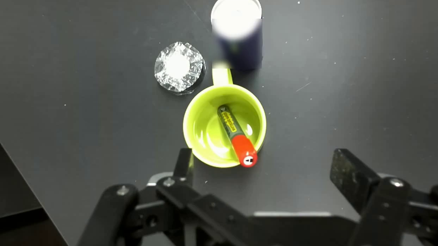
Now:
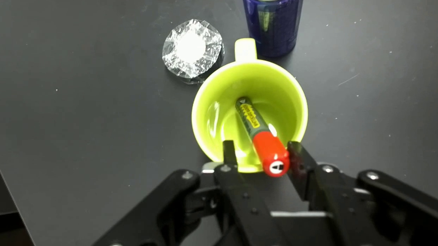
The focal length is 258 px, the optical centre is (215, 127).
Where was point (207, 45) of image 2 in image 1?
[191, 64]
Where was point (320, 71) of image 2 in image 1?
[282, 80]
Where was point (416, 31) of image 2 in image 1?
[354, 45]
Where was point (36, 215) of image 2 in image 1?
[60, 211]
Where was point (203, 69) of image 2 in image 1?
[189, 83]
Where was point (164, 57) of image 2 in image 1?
[156, 74]
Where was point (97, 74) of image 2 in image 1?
[100, 90]
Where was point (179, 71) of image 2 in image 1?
[170, 86]
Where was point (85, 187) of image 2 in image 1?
[99, 185]
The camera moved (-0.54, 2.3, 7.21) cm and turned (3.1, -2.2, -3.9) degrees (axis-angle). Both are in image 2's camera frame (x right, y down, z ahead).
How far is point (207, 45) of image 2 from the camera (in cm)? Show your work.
Match in image 1: (191, 64)
Lens distortion: small
Without the rotation = (191, 64) rotated by (-3.1, 2.2, 3.9) degrees = (205, 78)
Disparity in y = 78 - 45 = 33 px
Pixels from centre = 78 - 127 = -49 px
Depth = (focal length · move down - pixels from centre · move ahead) / disparity = (258 · 2.3 - (-49) · 7.21) / 33 = (593.4 - (-353.29)) / 33 = 946.69 / 33 = 28.7 cm
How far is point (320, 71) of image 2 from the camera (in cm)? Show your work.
Match in image 1: (282, 80)
Lens distortion: small
Without the rotation = (282, 80) rotated by (-3.1, 2.2, 3.9) degrees = (295, 99)
Disparity in y = 99 - 71 = 28 px
Pixels from centre = 99 - 127 = -28 px
Depth = (focal length · move down - pixels from centre · move ahead) / disparity = (258 · 2.3 - (-28) · 7.21) / 28 = (593.4 - (-201.88)) / 28 = 795.28 / 28 = 28.4 cm
